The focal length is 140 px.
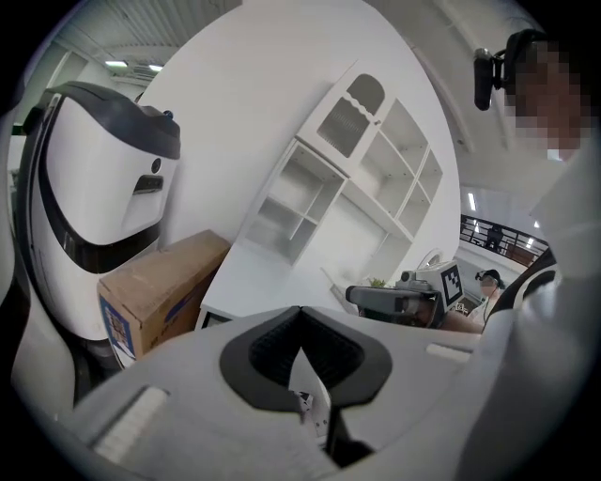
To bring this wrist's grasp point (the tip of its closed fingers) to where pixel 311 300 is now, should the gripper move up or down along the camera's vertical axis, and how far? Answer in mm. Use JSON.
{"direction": "down", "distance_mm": 182}

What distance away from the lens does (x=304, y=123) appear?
49.1 centimetres

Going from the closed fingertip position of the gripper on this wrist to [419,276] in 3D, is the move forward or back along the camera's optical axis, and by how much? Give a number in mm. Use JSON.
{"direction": "forward", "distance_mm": 86}

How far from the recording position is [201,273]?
0.446 meters

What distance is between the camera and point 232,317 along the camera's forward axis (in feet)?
0.880

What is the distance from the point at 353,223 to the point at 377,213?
0.656 feet

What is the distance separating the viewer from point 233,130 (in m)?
0.634

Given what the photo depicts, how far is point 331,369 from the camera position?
0.230 feet

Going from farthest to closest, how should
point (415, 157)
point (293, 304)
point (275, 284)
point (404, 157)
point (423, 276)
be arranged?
point (404, 157) > point (415, 157) > point (275, 284) > point (293, 304) > point (423, 276)

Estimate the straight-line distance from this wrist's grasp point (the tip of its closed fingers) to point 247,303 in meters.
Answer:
0.279

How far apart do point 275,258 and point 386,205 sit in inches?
31.23

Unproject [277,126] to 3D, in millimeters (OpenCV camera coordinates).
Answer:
(-135, -643, 677)

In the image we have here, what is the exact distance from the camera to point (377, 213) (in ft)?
2.760

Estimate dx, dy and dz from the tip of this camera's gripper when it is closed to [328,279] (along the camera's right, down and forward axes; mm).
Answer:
(164, 206, 764)

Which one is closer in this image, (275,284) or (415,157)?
(275,284)

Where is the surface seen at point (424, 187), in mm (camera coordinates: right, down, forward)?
(1024, -427, 914)

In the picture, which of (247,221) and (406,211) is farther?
(406,211)

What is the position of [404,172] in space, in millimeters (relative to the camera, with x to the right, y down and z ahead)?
(671, -435, 754)

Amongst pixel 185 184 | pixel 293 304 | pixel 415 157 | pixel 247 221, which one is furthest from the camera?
pixel 415 157

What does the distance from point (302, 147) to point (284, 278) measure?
1.815 feet

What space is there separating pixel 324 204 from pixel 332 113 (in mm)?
437

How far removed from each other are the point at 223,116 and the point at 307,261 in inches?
42.01

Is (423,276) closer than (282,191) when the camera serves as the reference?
Yes

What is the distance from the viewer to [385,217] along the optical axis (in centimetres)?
80.3

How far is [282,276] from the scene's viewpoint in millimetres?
565

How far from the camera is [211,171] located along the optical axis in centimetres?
67.3

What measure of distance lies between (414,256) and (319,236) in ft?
4.036
